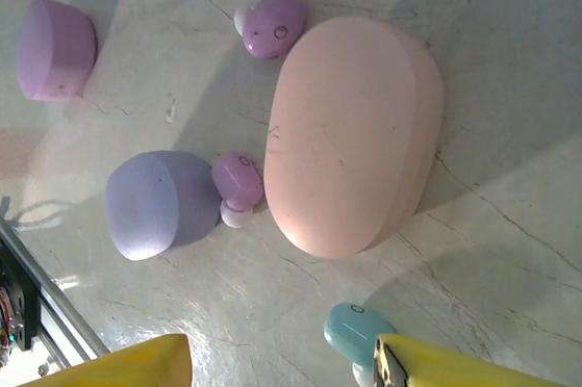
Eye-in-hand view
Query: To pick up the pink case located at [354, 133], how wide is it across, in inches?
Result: About 1.7 inches.
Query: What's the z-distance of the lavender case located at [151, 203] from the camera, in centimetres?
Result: About 15.3 centimetres.
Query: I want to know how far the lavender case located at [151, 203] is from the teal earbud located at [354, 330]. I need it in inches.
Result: About 3.4 inches.
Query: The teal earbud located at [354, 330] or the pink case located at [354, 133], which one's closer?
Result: The pink case.
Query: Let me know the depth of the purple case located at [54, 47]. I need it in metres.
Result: About 0.201 metres.
